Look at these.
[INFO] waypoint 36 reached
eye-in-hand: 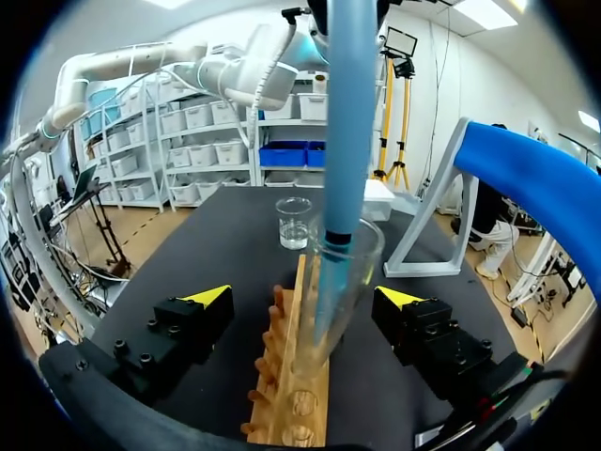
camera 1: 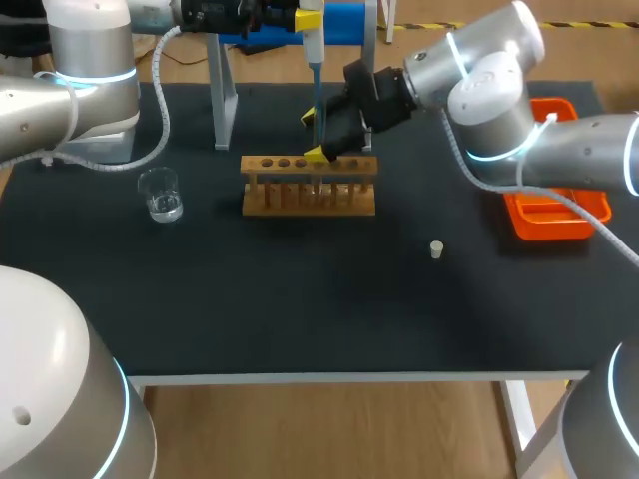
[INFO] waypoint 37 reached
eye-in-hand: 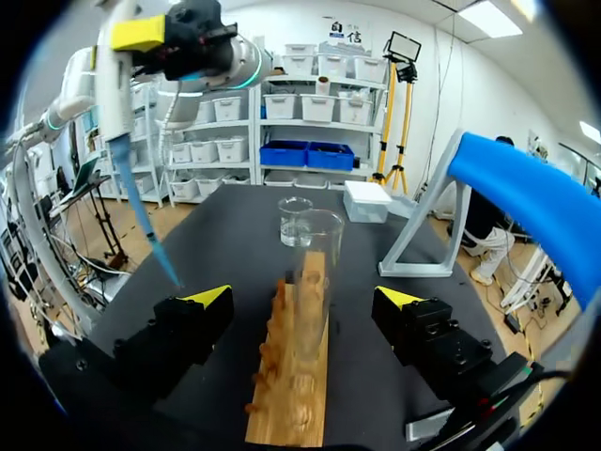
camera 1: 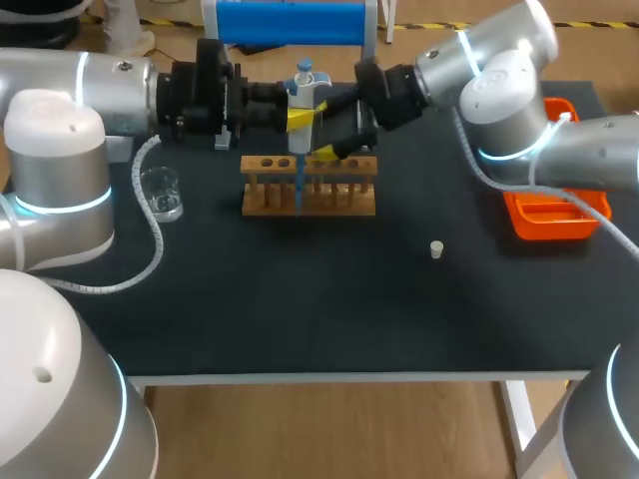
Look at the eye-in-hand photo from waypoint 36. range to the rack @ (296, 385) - 10.3 cm.
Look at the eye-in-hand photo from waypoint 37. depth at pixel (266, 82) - 154.7 cm.
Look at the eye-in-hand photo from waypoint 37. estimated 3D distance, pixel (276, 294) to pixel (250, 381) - 13.6 cm.
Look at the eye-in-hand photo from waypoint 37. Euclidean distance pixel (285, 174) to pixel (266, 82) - 101.0 cm.
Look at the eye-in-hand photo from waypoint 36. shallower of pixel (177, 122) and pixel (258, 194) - Pixel (258, 194).
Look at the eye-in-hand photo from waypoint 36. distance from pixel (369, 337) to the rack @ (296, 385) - 14.6 cm.
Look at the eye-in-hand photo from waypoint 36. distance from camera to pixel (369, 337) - 21.2 cm.
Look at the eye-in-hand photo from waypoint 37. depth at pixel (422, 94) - 169.0 cm.
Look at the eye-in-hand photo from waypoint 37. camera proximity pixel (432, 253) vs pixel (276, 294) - Pixel (276, 294).
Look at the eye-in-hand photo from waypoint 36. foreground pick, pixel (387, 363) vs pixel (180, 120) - Pixel (387, 363).
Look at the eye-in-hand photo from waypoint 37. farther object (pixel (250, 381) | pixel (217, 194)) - Pixel (217, 194).
